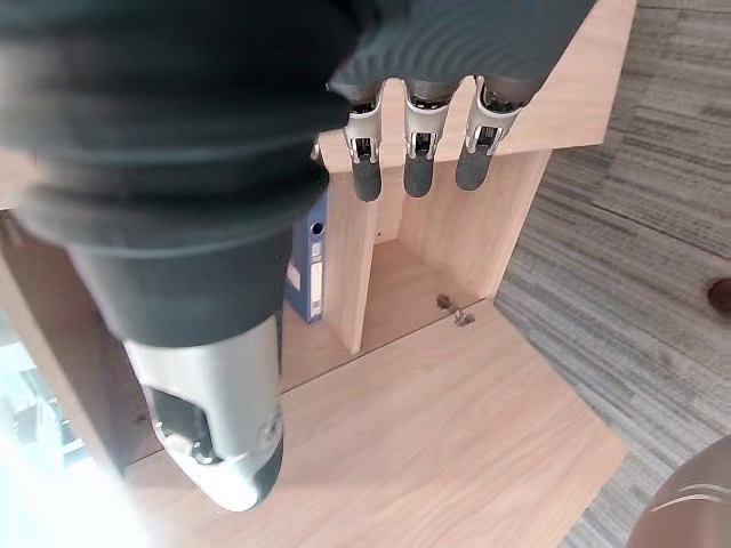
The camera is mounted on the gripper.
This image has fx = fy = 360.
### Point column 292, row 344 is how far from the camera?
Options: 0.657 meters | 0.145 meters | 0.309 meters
0.657 meters

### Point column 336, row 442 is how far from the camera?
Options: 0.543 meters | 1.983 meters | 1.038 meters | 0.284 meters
0.543 meters

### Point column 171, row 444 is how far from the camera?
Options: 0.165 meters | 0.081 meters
0.081 meters

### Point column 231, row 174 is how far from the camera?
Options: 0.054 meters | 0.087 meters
0.054 meters

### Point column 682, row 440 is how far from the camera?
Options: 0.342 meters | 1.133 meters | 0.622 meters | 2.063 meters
0.622 meters

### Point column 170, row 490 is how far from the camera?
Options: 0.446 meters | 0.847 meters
0.446 meters

